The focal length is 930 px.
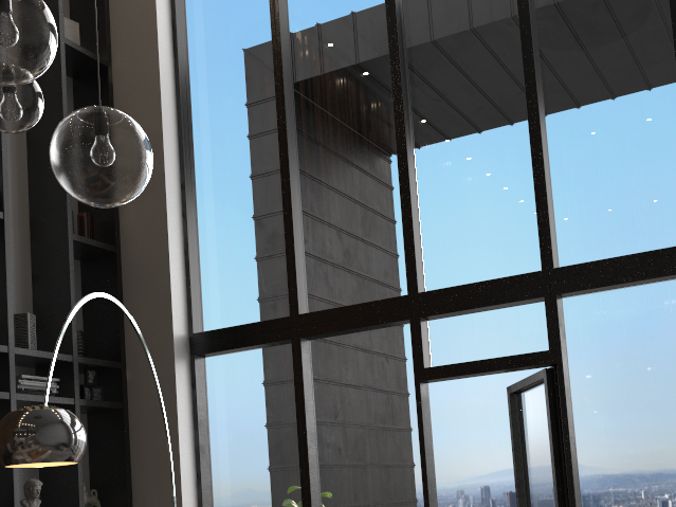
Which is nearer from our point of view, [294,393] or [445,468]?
[294,393]

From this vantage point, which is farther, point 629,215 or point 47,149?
point 47,149

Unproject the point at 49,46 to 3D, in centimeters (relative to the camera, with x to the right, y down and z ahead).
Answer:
(-62, -43, 215)

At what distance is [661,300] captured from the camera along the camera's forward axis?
16.5ft

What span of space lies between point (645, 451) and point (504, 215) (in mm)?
1638

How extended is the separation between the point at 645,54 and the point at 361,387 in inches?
101

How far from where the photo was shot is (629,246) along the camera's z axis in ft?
17.0

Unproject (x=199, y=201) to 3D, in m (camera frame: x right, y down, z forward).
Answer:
(-0.97, -0.35, 6.79)

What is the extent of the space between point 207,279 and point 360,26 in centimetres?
197

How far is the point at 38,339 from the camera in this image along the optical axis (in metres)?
6.26

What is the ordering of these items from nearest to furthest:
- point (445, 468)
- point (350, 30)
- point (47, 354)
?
point (47, 354), point (350, 30), point (445, 468)

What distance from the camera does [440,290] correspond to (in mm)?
5602

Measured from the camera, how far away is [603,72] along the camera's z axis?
5.50 metres

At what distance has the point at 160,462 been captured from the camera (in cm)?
619

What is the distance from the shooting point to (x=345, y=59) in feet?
21.0

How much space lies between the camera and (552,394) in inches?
205

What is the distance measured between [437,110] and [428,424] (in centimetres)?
197

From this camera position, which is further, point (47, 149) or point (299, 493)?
point (47, 149)

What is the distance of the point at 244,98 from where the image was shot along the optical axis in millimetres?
6765

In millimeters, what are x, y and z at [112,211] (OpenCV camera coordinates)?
(-1567, -274, 6756)

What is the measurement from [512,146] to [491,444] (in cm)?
1851

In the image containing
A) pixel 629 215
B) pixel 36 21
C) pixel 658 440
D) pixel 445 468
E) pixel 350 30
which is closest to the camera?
pixel 36 21

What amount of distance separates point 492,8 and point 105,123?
13.6 ft
